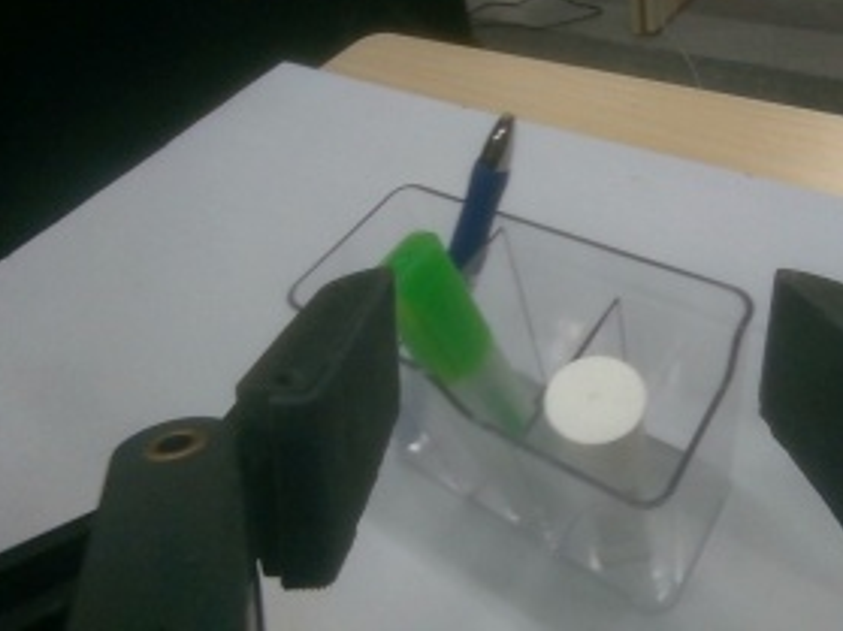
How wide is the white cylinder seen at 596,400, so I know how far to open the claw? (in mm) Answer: 24mm
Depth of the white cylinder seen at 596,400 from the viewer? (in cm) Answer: 17.2cm
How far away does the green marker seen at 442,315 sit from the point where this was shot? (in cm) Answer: 18.1cm
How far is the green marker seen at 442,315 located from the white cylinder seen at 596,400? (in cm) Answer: 4.7cm
